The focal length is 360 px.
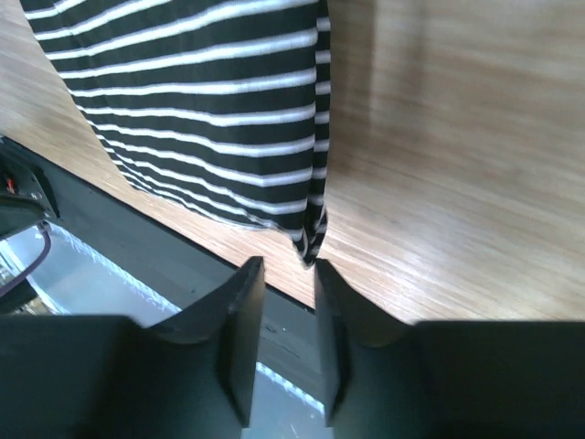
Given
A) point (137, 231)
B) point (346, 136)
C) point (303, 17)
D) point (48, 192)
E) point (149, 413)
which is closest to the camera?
point (149, 413)

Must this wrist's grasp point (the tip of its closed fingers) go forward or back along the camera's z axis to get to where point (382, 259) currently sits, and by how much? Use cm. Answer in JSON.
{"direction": "forward", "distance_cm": 2.4}

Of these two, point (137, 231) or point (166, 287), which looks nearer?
point (137, 231)

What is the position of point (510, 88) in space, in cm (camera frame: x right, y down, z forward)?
(6.4, -3.9, 10.5)

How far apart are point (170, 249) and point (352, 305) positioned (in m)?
0.238

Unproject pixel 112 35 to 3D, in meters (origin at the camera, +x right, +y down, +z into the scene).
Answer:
(-0.077, -0.079, 0.152)

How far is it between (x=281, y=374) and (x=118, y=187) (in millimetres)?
210

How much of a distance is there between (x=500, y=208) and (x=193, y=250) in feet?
0.704

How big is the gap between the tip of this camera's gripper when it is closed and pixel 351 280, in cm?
5.9

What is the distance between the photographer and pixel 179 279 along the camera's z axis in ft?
1.050

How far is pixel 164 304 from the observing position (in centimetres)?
37.6

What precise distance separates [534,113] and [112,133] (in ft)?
0.653

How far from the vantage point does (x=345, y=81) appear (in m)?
0.133

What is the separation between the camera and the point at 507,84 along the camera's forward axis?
10.5 centimetres

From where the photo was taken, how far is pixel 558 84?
98 mm

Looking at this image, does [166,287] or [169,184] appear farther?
[166,287]

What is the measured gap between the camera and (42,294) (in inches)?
31.84

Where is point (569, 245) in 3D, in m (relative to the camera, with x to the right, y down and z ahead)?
(0.094, 0.009, 0.121)

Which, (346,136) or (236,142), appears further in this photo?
(346,136)

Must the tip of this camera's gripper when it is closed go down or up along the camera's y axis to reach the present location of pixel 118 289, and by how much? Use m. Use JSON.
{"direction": "down", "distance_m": 0.069}

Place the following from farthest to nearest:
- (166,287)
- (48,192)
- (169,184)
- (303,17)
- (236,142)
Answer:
(48,192), (166,287), (169,184), (236,142), (303,17)

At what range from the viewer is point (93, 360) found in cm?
3.2

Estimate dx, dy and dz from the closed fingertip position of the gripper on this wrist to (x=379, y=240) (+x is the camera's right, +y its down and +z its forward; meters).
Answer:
(0.043, -0.008, 0.019)

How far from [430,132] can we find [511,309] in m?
0.084

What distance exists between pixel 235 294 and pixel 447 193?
8.8 cm

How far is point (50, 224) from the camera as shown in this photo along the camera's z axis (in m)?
0.451

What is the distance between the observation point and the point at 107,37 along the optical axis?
0.155 m
